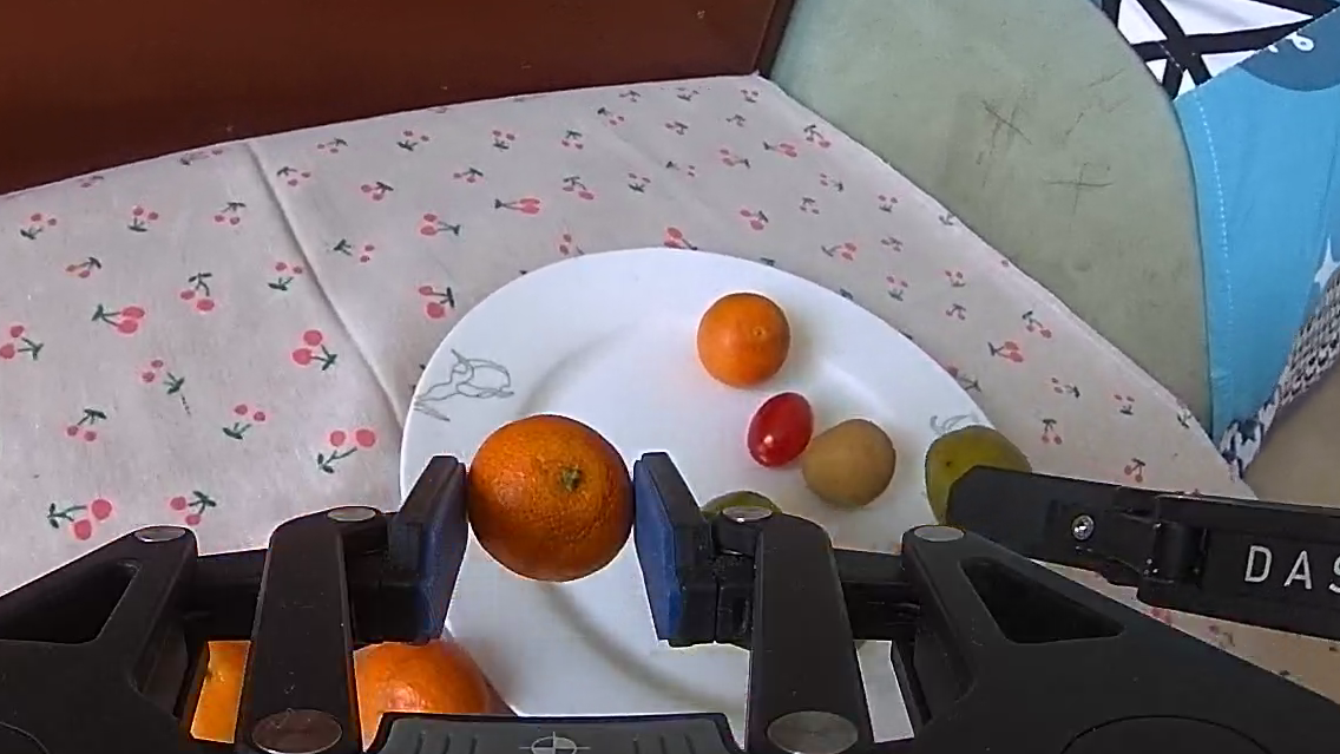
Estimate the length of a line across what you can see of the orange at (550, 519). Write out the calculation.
Real span ≈ 2.8 cm
Edge pixels: (550, 415), (550, 582)
Span in pixels = 582 − 415 = 167 px
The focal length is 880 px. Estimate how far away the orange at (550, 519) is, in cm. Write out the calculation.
Depth = focal length × real span ÷ span in pixels = 880 × 2.8 ÷ 167 = 14.8 cm
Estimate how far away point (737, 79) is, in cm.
46.9
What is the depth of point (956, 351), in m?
0.332
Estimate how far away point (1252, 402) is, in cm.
29.8
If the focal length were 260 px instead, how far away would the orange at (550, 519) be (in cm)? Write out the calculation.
Depth = focal length × real span ÷ span in pixels = 260 × 2.8 ÷ 167 = 4.4 cm
